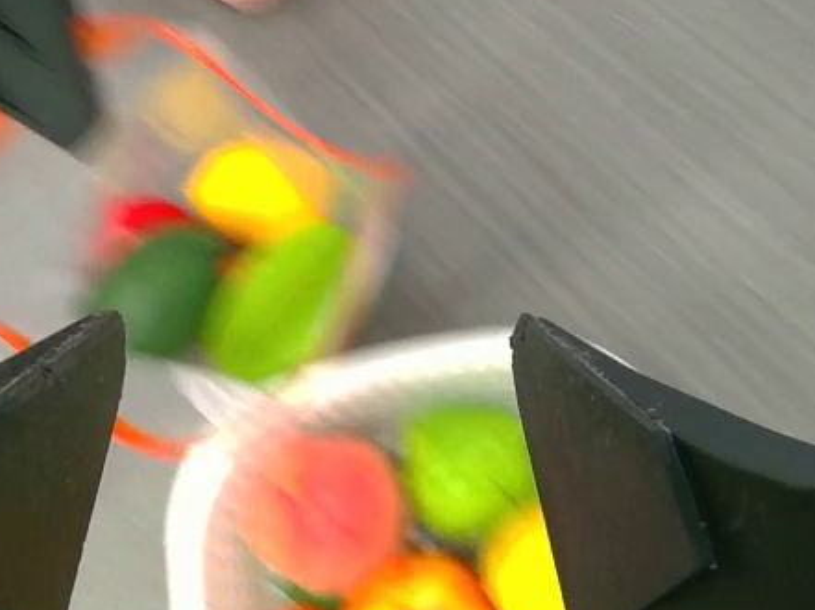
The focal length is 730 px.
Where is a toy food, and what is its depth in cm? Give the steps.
Location: (322, 503)
Endpoints: (262, 563), (385, 456)
Apparent span = √((385 - 262)² + (563 - 456)²) = 163 px
Real span ≈ 7.7 cm
Distance = focal length · real span / apparent span = 730 · 7.7 / 163 = 34.5 cm
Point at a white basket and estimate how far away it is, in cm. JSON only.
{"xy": [220, 592], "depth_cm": 34.5}
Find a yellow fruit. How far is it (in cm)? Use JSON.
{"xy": [520, 577], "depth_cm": 29.7}
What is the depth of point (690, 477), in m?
0.08
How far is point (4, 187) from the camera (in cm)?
51.7
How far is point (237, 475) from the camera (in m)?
0.36
